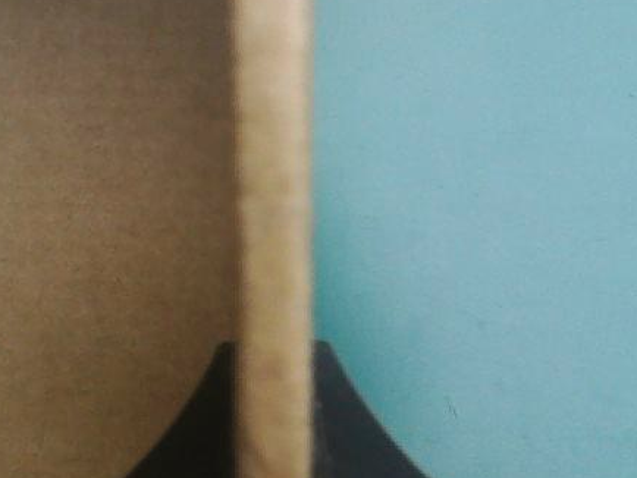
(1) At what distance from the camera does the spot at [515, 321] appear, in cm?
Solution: 31.5
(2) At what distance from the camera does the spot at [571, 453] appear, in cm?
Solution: 30.9
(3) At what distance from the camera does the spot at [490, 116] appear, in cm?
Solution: 32.3
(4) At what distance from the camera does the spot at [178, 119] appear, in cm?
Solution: 15.3
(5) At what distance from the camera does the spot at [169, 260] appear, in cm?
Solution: 15.8
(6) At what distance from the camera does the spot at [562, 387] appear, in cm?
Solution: 31.2
